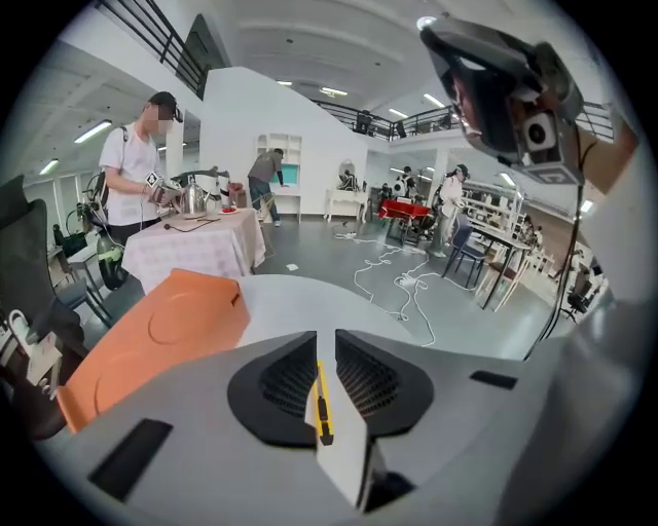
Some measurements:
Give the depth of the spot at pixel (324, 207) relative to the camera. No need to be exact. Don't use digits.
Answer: three hundred forty-eight centimetres
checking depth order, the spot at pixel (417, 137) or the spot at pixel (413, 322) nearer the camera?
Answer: the spot at pixel (413, 322)
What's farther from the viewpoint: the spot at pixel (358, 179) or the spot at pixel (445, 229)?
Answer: the spot at pixel (358, 179)
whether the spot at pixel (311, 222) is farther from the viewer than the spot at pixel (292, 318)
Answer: yes
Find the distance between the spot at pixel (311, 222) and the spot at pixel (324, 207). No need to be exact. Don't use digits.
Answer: sixty-two centimetres
